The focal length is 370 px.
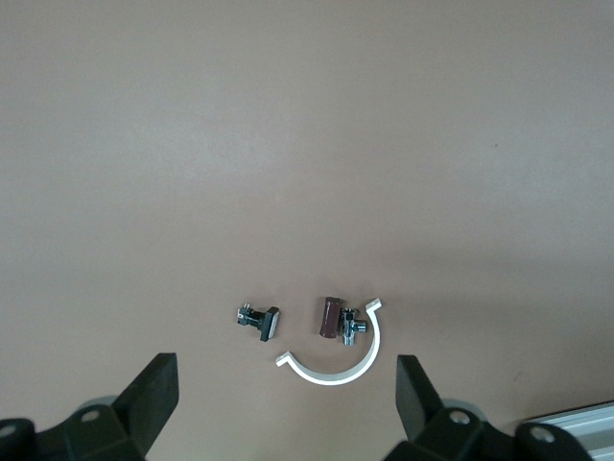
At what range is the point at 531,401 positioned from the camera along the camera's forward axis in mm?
625

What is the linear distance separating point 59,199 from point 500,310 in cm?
75.6

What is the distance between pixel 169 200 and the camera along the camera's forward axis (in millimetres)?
609

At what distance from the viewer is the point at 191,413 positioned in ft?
2.13

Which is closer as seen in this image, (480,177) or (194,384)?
(480,177)

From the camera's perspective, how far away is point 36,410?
660 mm

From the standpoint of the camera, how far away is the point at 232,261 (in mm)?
617

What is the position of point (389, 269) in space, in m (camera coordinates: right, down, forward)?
(0.129, 0.057, 0.608)

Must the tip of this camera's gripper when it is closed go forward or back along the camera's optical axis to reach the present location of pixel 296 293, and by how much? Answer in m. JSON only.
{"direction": "forward", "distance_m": 0.454}

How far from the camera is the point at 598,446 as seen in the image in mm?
603

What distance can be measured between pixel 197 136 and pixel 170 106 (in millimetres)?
64

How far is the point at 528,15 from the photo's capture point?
0.56m

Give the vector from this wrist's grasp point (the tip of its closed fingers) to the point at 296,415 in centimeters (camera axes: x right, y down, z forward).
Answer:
(-1.2, 25.1, 47.8)

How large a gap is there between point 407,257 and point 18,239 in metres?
0.65

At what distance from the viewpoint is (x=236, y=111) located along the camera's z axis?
0.59 metres

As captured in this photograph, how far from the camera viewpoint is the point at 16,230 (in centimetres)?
62.4

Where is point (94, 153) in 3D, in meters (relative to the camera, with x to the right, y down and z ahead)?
(-0.353, -0.133, 0.605)

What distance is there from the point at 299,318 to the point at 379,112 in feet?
1.17

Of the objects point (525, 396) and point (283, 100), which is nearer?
point (283, 100)

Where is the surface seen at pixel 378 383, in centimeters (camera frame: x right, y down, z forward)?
(11.7, 25.4, 63.1)

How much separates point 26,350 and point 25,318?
0.06 meters

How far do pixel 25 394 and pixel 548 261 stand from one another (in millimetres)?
926

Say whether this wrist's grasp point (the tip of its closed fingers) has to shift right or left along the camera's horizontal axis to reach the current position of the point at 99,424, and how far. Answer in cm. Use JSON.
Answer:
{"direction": "left", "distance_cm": 4.7}

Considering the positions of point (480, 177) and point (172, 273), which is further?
point (172, 273)

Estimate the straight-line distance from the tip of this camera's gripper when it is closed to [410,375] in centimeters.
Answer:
5.8
